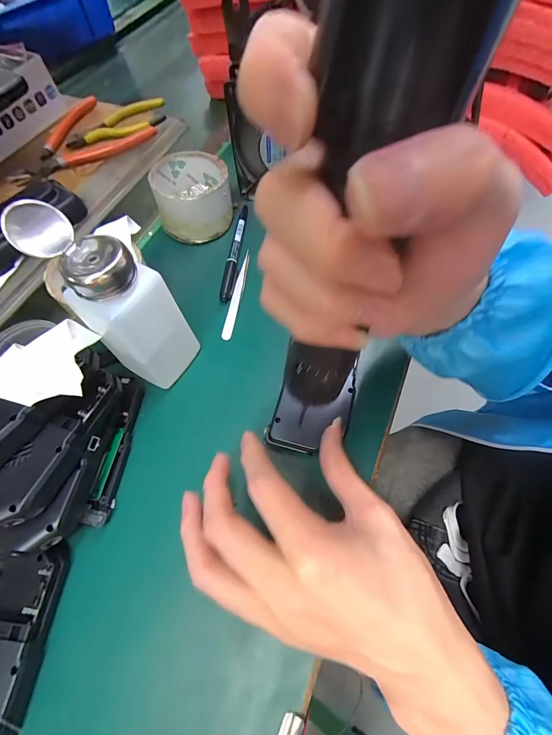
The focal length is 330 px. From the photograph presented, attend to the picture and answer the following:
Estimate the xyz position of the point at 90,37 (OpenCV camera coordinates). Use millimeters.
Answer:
(-342, -610, 605)

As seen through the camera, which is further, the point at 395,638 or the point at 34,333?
the point at 34,333

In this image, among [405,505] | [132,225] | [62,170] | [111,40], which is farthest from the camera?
[111,40]

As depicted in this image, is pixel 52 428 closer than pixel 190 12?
Yes

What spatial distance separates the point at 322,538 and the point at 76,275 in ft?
0.638

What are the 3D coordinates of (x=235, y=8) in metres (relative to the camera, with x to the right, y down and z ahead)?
(-0.044, -0.382, 0.348)

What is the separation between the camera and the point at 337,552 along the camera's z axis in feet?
0.491

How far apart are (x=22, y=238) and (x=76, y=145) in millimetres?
254

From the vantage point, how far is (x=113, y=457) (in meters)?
0.257

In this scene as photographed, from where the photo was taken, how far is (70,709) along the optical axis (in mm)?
184

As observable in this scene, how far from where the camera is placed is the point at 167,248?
373mm

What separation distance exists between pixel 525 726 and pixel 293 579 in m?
0.125

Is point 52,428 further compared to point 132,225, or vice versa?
point 132,225

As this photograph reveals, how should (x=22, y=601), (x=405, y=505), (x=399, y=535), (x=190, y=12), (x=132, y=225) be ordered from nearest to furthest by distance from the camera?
(x=399, y=535), (x=22, y=601), (x=132, y=225), (x=405, y=505), (x=190, y=12)

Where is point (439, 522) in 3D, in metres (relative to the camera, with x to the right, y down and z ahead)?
(0.175, 0.166, 0.351)

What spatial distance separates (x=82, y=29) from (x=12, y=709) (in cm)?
91.8

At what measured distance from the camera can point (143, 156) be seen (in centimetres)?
35.1

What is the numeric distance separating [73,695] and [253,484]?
16.3 cm

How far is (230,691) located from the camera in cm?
19.9

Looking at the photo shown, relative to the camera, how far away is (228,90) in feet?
0.986

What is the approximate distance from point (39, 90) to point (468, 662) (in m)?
0.602

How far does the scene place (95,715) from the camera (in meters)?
0.183

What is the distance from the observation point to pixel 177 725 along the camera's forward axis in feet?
0.607
